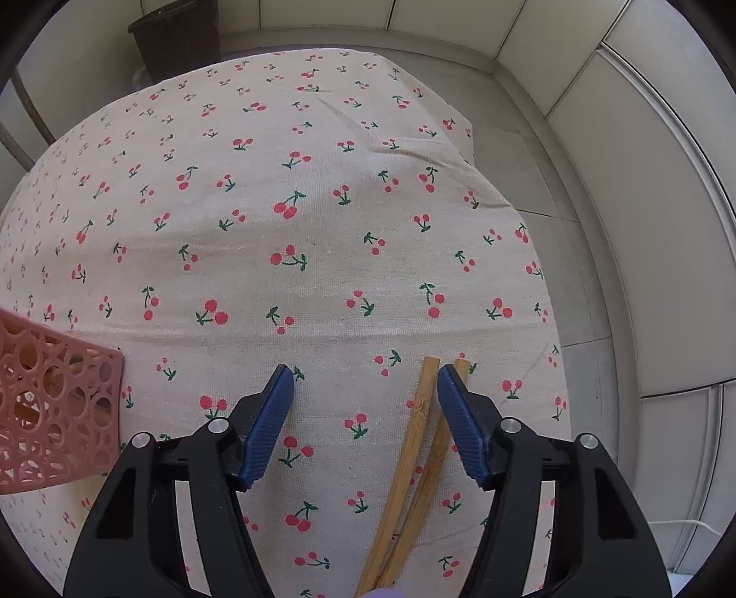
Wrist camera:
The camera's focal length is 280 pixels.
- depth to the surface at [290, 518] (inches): 3.9
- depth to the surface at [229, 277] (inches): 5.0
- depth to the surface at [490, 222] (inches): 6.6
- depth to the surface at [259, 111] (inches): 6.3
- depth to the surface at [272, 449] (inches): 3.3
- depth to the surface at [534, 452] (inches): 2.5
